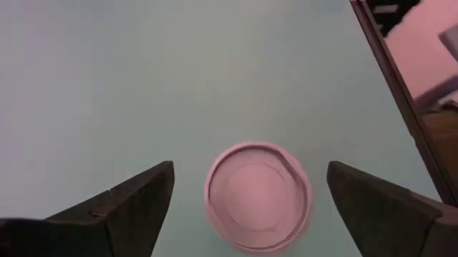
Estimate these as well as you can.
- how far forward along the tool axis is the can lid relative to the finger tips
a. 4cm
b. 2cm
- b
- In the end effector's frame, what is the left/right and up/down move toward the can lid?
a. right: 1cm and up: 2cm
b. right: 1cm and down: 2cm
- b
